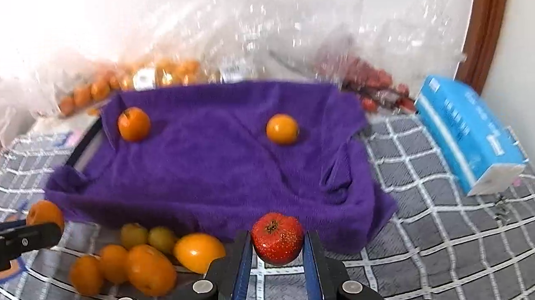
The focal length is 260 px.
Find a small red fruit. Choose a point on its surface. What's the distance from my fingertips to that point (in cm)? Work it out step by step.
Where the fingertips would meet: pixel (279, 243), depth ≈ 12.9 cm
Small red fruit: pixel (276, 234), depth ≈ 11.1 cm
Ahead = object depth − fingertip depth = 11.1 − 12.9 = -1.8 cm
Right of the fingertips ≈ -0.2 cm
Down from the fingertips ≈ -1.0 cm
Straight-line distance = √(ahead² + right² + down²) = √((-1.8)² + (-0.2)² + (-1.0)²) = 2.1 cm
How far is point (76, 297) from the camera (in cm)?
15.7
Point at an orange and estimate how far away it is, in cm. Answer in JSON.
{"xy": [152, 274], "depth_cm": 15.6}
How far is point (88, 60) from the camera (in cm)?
34.8
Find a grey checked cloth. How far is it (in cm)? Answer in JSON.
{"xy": [483, 234], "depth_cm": 18.6}
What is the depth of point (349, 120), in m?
0.27
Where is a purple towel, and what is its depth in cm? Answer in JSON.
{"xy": [208, 170], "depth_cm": 26.0}
